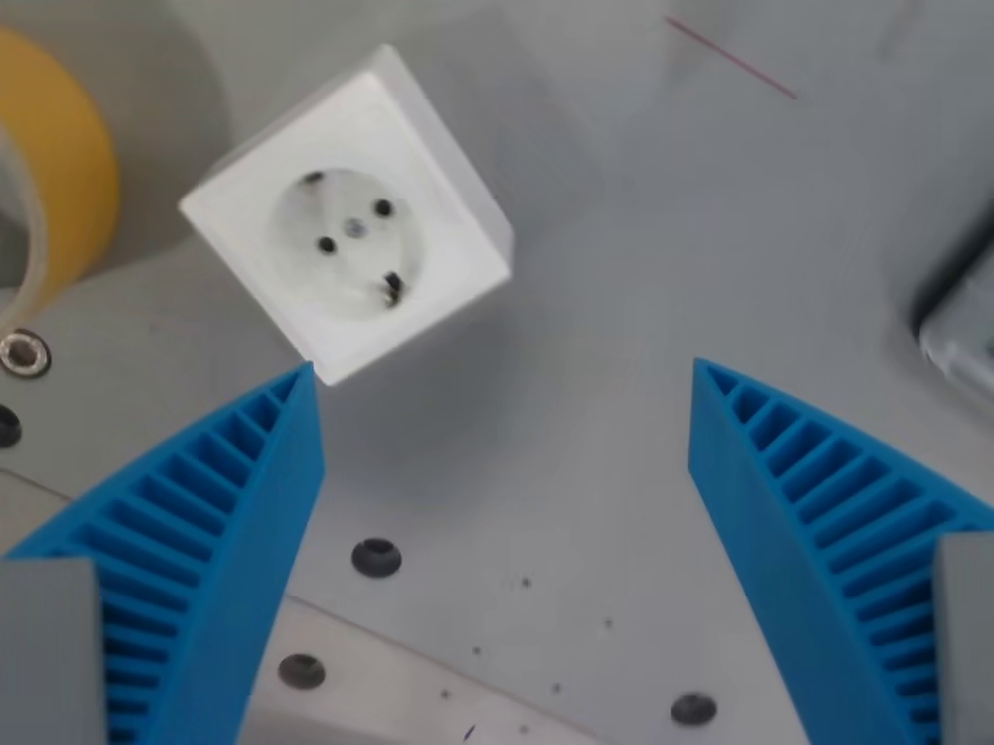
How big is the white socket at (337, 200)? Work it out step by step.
Physical span ~ 6.3 cm
Opposite edges: (282, 120), (425, 328)
Apparent span = sqrt((425 - 282)**2 + (328 - 120)**2) = 252 px
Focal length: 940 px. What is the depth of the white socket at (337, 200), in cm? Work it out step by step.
Distance = focal length * physical span / apparent span = 940 * 6.3 / 252 = 23.5 cm
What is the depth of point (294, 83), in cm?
26.8
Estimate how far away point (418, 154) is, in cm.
23.1
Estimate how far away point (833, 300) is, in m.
0.297
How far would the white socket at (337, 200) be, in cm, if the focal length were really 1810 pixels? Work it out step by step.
Distance = focal length * physical span / apparent span = 1810 * 6.3 / 252 = 45.2 cm
